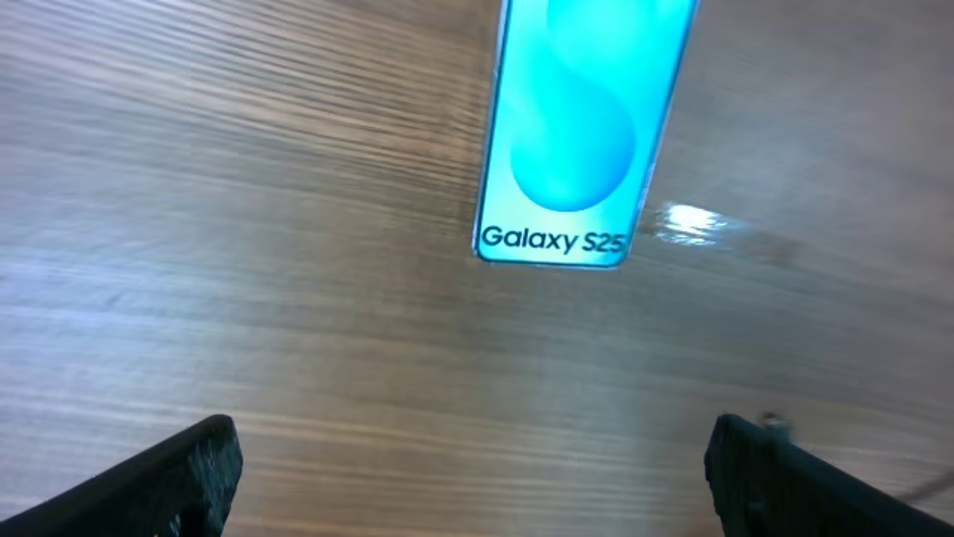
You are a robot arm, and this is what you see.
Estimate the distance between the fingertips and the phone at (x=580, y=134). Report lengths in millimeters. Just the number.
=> 135
